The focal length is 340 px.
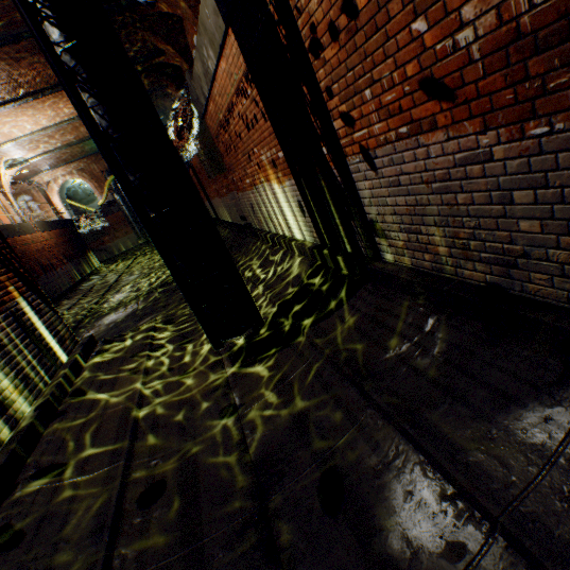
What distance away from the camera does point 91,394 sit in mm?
5261

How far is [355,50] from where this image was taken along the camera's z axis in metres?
2.72

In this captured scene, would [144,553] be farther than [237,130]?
No

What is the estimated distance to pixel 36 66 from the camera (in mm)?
14168

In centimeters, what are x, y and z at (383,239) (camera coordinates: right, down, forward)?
(115, -54, 386)

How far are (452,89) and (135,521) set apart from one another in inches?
165

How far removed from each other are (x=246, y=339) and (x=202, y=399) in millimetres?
1328

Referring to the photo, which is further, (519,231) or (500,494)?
(519,231)

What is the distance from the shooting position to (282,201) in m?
6.78

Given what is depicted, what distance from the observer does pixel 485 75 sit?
1854 mm

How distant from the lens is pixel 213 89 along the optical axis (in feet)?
24.1

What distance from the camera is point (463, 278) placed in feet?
9.60

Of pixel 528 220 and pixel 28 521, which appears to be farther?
pixel 28 521

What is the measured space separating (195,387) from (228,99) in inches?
215

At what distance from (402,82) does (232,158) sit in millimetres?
7241

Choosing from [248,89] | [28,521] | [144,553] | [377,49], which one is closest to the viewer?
[377,49]

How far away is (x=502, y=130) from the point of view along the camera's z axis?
6.31 ft

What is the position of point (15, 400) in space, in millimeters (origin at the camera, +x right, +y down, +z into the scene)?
(-3395, 1449, 4522)

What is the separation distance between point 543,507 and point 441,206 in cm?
205

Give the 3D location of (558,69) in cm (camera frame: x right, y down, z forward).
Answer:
(131, -103, 152)

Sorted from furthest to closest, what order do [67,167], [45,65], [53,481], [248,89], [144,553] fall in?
[67,167] > [45,65] > [248,89] > [53,481] > [144,553]

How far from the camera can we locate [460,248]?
2.77 m

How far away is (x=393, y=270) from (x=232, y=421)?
2.51 metres
